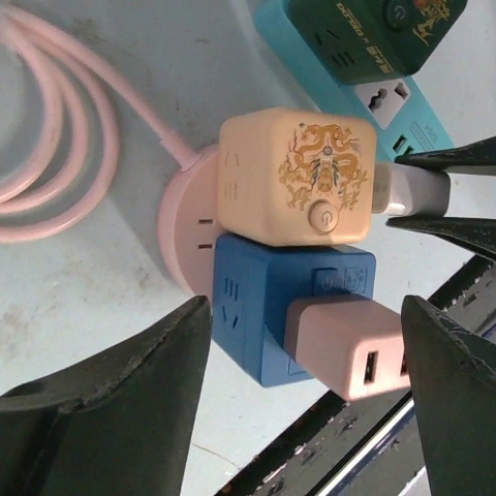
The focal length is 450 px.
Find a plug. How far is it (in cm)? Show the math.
Pixel: (411, 188)
Opposite edges: (409, 215), (414, 166)
Span in the image = sqrt((414 - 409)^2 + (215 - 166)^2) = 49 px
Actual span: about 2.5 cm
Distance from the camera = focal length * actual span / span in the image = 450 * 2.5 / 49 = 23.0 cm
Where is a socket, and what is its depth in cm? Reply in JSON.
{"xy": [414, 128], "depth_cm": 29.0}
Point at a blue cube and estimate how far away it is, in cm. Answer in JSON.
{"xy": [266, 276], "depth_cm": 18.3}
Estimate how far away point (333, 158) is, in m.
0.19
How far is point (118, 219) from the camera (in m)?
0.23
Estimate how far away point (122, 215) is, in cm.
22.9
